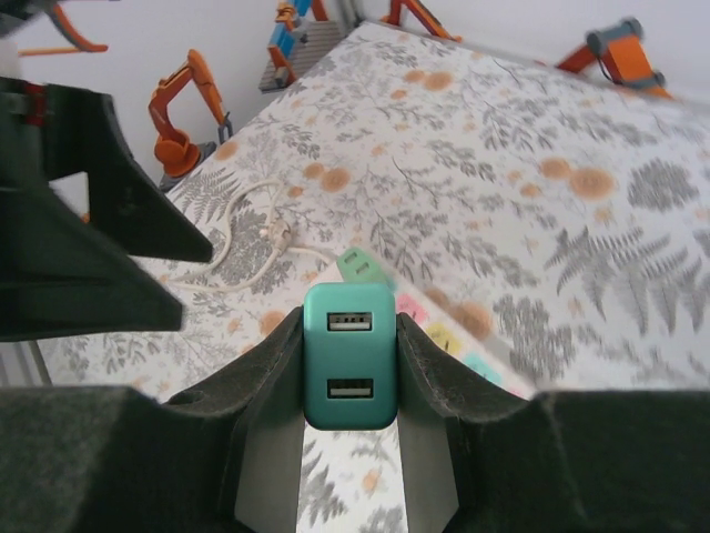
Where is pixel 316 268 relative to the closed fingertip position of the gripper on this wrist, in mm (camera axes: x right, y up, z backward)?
(-44, 15, -349)

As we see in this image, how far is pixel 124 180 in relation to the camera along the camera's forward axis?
0.272 m

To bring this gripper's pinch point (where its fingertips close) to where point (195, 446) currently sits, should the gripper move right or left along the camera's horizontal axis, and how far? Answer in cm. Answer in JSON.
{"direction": "left", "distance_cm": 1.7}

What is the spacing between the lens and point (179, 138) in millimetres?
712

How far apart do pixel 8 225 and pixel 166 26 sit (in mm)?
568

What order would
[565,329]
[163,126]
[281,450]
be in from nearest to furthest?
[281,450] → [565,329] → [163,126]

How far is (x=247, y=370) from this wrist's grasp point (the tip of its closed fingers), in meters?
0.062

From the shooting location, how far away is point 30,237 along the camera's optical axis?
0.175m

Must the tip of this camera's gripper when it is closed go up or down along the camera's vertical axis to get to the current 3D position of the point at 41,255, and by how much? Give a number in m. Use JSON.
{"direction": "up", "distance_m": 0.023}

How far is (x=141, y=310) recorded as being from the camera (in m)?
0.198

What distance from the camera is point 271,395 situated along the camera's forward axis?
85 mm

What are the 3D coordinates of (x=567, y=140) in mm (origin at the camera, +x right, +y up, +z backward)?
(232, 137, -479)

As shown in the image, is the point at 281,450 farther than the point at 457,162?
No

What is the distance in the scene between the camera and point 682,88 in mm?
472

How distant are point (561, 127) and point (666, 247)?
0.593 feet

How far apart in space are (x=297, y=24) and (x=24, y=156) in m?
0.688

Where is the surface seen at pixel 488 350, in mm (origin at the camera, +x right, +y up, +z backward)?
(117, -76, -387)

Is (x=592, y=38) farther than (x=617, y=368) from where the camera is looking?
Yes

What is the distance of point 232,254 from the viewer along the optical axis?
552mm

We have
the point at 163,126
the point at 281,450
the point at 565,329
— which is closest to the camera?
the point at 281,450

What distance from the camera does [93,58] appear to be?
0.582 metres

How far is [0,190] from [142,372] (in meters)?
0.386

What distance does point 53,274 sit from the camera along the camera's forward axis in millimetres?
183

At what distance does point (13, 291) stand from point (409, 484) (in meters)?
0.177

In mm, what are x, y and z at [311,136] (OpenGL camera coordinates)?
(-66, 185, -626)

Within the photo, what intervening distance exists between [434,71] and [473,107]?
10.3 cm

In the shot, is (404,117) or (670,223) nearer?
(670,223)
